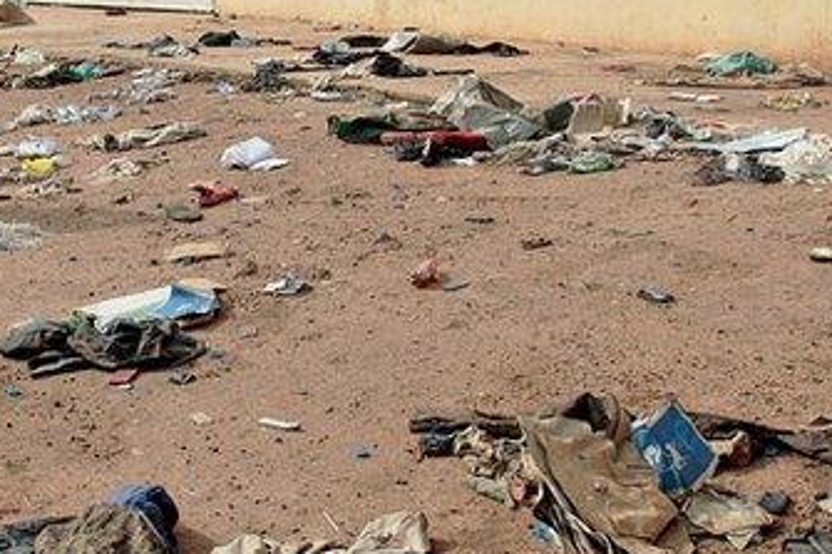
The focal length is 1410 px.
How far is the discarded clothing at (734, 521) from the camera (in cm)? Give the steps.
Endpoints: (687, 497), (771, 530)
Physical size: about 21.9 cm
Size in pixels = sqrt((771 - 687)^2 + (530 - 497)^2) = 90 px
Distance = focal length * physical size / size in pixels = 1410 * 21.9 / 90 = 343.1 cm
